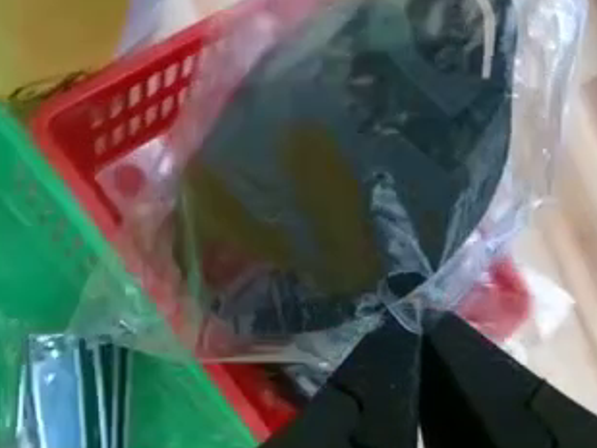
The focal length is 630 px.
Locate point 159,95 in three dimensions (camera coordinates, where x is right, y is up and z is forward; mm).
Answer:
(-47, 44, 222)

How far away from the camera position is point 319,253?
0.110 metres

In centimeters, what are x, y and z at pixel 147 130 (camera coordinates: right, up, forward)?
(-5.6, 3.5, 24.1)

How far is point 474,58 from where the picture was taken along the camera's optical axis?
104 mm

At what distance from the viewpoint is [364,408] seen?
0.068 meters

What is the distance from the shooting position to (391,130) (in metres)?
0.106

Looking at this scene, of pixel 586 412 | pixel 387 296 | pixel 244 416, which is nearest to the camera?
pixel 586 412

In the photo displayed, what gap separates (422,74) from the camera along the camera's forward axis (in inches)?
4.17

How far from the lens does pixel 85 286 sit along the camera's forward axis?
0.232 m

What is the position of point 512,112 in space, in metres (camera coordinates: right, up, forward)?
(0.036, 0.019, 0.103)

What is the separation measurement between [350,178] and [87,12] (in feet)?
0.260

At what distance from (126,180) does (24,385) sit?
0.080m

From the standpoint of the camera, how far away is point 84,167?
0.227 m

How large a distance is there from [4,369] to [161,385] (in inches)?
2.08

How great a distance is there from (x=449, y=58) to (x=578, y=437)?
0.219ft

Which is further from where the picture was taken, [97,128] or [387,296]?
[97,128]

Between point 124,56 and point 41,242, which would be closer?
point 124,56

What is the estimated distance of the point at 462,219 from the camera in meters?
0.099

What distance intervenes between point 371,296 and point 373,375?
27 millimetres

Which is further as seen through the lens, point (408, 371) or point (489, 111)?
point (489, 111)

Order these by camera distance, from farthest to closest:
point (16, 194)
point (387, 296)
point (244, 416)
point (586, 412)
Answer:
point (16, 194) > point (244, 416) > point (387, 296) > point (586, 412)

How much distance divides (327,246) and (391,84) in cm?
3.0

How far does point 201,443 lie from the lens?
9.57 inches
